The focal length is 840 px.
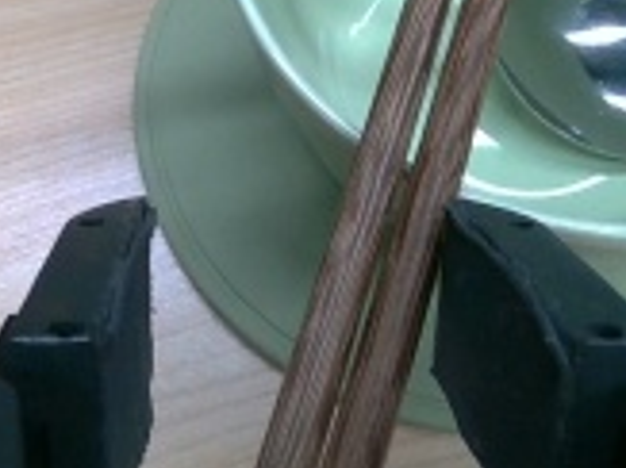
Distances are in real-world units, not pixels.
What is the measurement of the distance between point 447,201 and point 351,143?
0.044 feet

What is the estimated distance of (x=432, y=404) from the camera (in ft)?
0.569

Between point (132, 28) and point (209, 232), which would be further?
point (132, 28)

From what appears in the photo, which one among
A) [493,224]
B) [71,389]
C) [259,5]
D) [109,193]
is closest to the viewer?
[71,389]

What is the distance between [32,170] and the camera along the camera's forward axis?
19.4cm

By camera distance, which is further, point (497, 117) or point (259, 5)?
point (497, 117)

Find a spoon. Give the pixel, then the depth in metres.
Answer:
[589, 86], 0.167 metres

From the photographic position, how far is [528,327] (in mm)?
81

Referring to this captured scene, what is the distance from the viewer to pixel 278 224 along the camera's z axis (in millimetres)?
186

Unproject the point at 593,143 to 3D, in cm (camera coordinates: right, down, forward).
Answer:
(5.5, -1.8, 17.3)

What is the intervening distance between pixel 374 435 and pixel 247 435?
3.29 inches

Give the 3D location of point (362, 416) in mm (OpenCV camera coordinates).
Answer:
(5, 20, 94)

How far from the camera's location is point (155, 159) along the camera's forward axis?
0.191 metres

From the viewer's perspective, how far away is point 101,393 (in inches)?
2.96

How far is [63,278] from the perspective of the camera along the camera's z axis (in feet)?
0.275

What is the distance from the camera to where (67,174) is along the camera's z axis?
0.636 feet

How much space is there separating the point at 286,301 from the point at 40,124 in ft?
0.250

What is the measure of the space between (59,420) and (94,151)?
130mm
